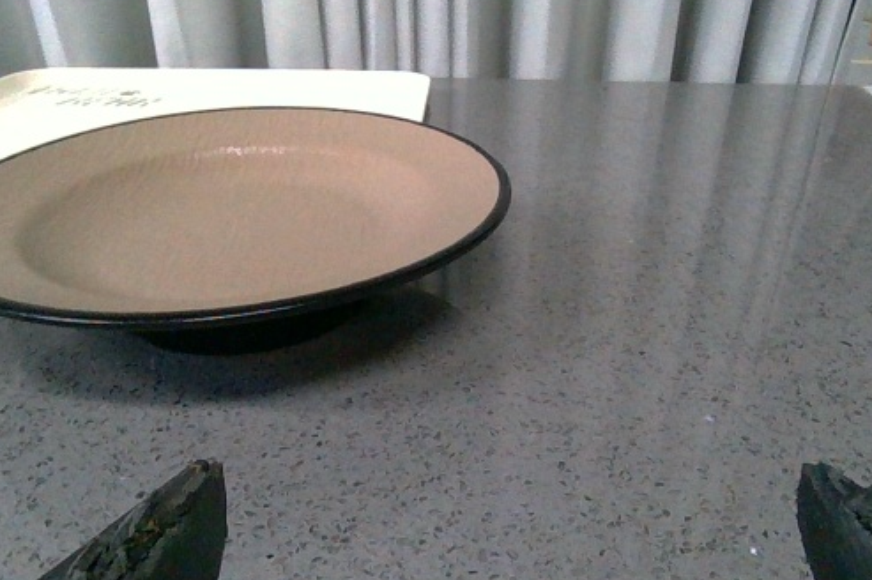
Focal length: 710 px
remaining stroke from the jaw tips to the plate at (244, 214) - 23.7 cm
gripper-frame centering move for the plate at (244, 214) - Left: 10.0 cm, then down: 5.1 cm
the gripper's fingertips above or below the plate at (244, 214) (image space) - Below
